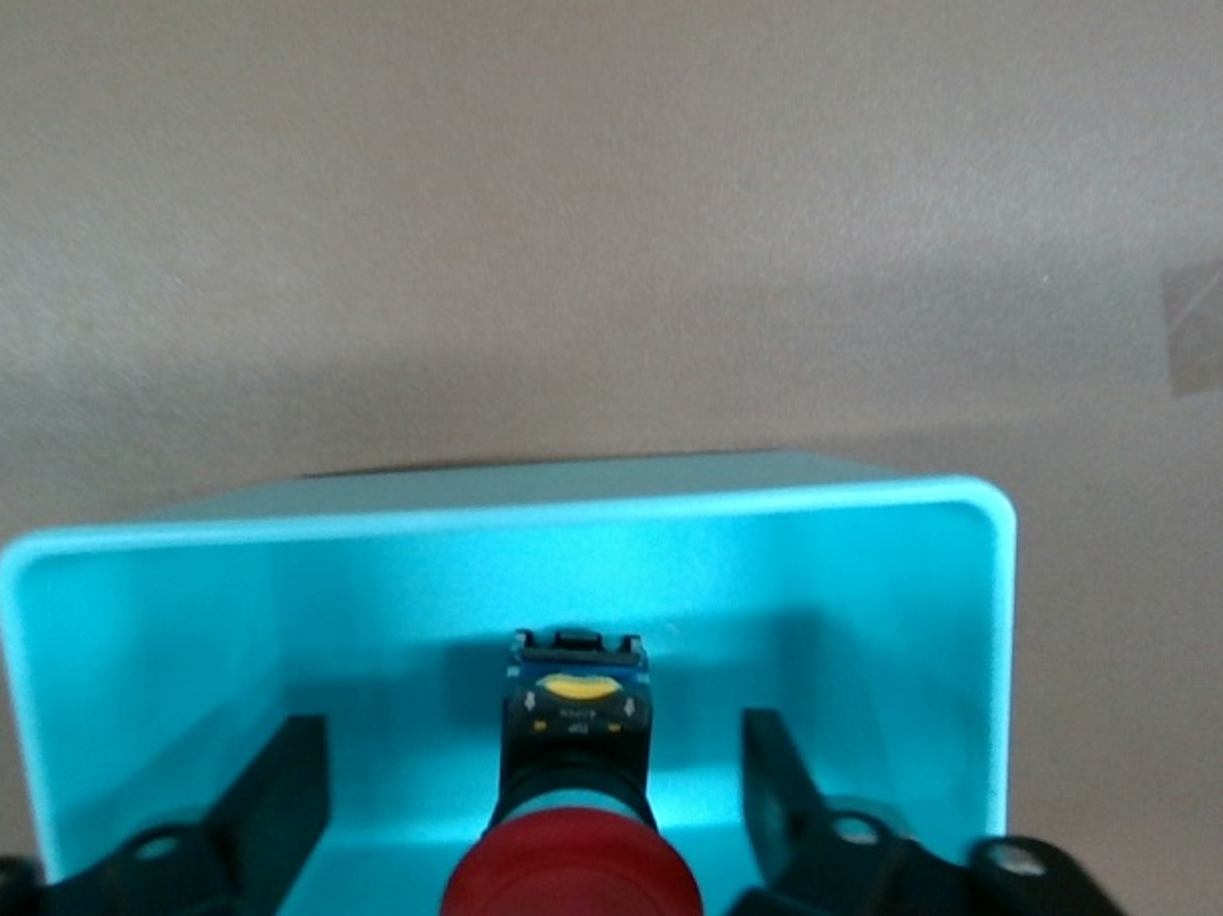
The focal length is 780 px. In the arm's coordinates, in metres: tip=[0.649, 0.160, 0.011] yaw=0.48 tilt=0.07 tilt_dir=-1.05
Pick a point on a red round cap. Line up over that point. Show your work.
Red round cap: pixel (571, 882)
Going straight down, the gripper lands at: (542, 695)
Offset right in the image ≈ 0.009 m
Offset up in the image ≈ 0.017 m, after correcting for the viewing angle (in raw pixels, the point is below the landing spot)
Image right, in the arm's axes = (cos(yaw), sin(yaw)) = (cos(0.48), sin(0.48)) = (0.887, 0.462)
Image up, in the arm's axes = (-sin(yaw), cos(yaw)) = (-0.462, 0.887)
Move = offset right · image right + offset up · image up = 0.009 · (0.887, 0.462) + 0.017 · (-0.462, 0.887) = (0.000, 0.019) m
Target = tip + move = (0.649, 0.160) + (0.000, 0.019) = (0.649, 0.179) m
Distance to move = √(0.000² + 0.019²) = 0.019 m
Already lined up (within 0.02 m)? 0.019 < 0.02, so yes
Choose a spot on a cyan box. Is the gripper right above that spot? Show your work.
Cyan box: pixel (942, 595)
Going straight down, the gripper lands at: (542, 695)
Offset right in the image ≈ 0.069 m
Offset up in the image ≈ 0.041 m
Image right, in the arm's axes = (cos(yaw), sin(yaw)) = (cos(0.48), sin(0.48)) = (0.887, 0.462)
Image up, in the arm's axes = (-sin(yaw), cos(yaw)) = (-0.462, 0.887)
Move = offset right · image right + offset up · image up = 0.069 · (0.887, 0.462) + 0.041 · (-0.462, 0.887) = (0.042, 0.068) m
Target = tip + move = (0.649, 0.160) + (0.042, 0.068) = (0.691, 0.228) m
Distance to move = √(0.042² + 0.068²) = 0.080 m
Lined up (within 0.02 m)? 0.080 ≥ 0.02, so no
